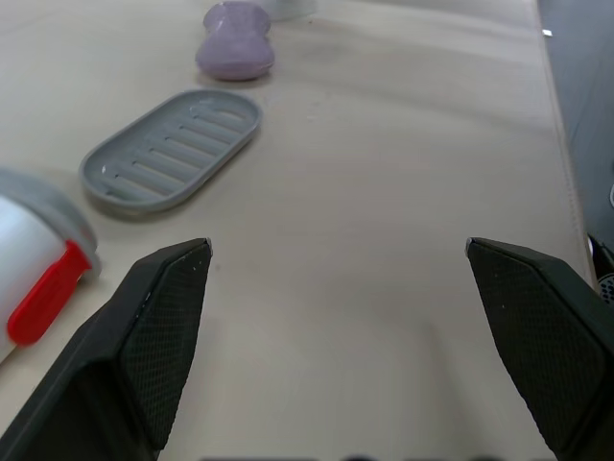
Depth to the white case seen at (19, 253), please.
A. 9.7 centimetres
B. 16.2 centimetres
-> A. 9.7 centimetres
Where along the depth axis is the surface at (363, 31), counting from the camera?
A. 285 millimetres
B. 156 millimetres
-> A. 285 millimetres
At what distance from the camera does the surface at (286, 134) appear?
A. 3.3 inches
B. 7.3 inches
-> B. 7.3 inches
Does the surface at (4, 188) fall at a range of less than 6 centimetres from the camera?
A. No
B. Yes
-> A. No
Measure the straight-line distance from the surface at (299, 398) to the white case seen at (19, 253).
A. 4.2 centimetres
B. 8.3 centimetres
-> B. 8.3 centimetres
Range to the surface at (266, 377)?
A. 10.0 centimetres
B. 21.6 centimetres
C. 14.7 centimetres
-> A. 10.0 centimetres
